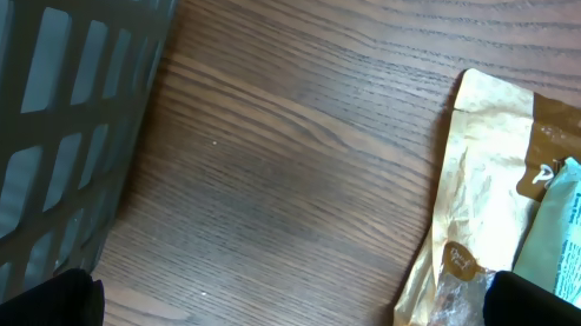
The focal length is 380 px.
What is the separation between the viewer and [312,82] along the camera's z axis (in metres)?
0.233

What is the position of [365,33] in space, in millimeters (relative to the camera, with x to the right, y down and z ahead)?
(45, -77, 227)

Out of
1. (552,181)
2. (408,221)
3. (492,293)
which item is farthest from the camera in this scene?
(408,221)

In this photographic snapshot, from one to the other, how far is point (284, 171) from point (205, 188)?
0.053 m

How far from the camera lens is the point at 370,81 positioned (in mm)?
232

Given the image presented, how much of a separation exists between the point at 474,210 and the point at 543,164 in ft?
0.155

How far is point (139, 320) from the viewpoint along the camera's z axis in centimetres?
26.9

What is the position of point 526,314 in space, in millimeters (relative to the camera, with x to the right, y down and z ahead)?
(49, 31, 80)

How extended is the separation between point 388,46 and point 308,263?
147 millimetres

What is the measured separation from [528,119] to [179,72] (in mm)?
208

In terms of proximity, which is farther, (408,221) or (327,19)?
(408,221)

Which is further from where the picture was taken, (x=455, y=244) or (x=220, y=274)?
(x=220, y=274)

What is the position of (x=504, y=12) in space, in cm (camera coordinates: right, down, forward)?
(12.5, -8.8, 22.3)

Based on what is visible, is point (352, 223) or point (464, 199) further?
point (352, 223)

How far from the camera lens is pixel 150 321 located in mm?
269

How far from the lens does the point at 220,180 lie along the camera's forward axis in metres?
0.246

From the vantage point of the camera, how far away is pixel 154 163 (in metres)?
0.245

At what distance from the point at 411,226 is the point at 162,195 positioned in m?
0.164

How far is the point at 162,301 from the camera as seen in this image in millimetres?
265

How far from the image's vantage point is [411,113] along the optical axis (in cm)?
23.5

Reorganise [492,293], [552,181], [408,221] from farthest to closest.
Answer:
1. [408,221]
2. [552,181]
3. [492,293]

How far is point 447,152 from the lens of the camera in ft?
0.755
